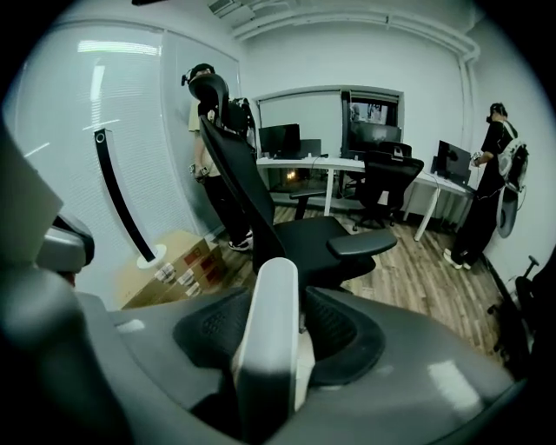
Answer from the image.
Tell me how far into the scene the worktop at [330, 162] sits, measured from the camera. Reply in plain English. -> Measured from the camera, the worktop at [330, 162] is 1.256 meters away.
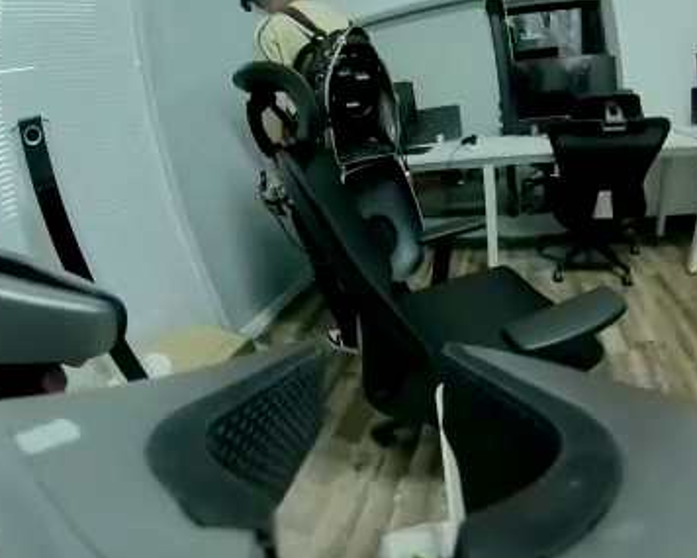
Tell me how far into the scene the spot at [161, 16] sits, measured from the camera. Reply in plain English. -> Measured from the camera, the spot at [161, 16] is 0.888 meters away.
